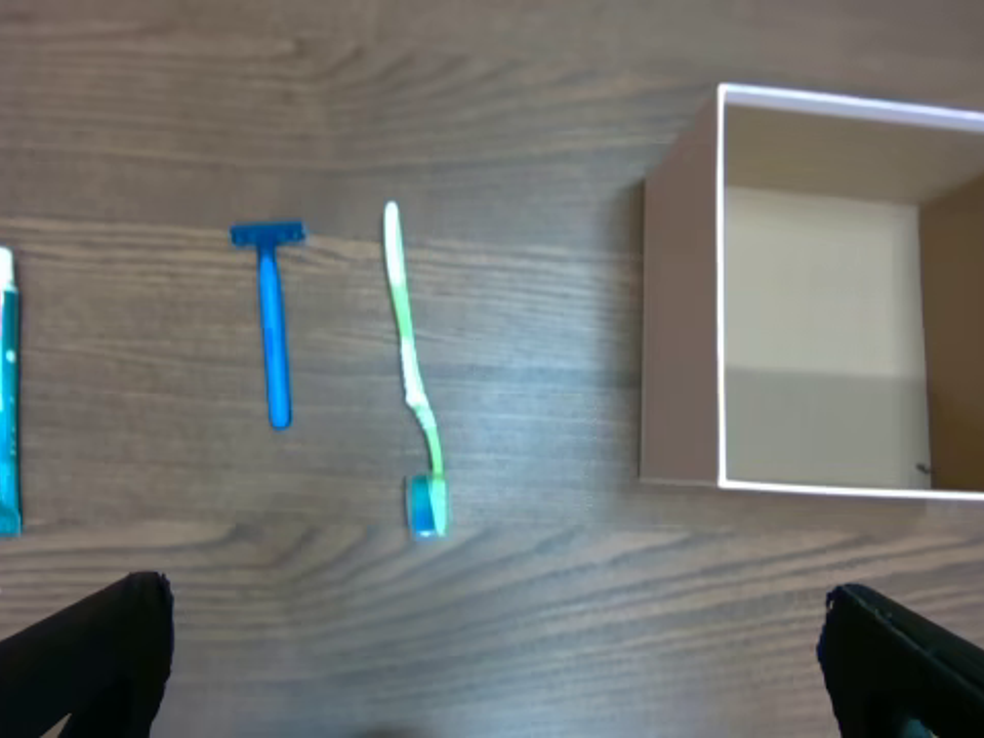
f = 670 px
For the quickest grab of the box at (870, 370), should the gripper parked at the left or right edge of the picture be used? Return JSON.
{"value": "right"}
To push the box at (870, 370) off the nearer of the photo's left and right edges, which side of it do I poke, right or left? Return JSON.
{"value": "left"}
